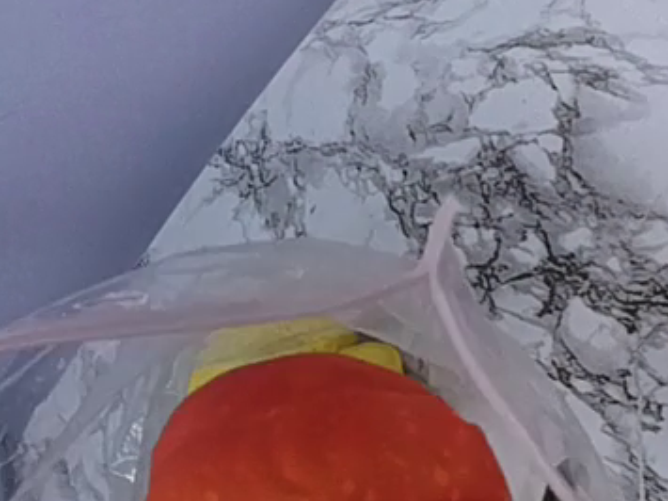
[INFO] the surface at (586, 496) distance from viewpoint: 21.2 centimetres
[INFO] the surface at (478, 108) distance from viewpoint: 35.8 centimetres
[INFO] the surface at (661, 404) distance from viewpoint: 21.2 centimetres
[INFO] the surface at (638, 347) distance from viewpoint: 22.9 centimetres
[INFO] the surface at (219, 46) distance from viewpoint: 59.4 centimetres
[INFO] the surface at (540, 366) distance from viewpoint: 25.5 centimetres
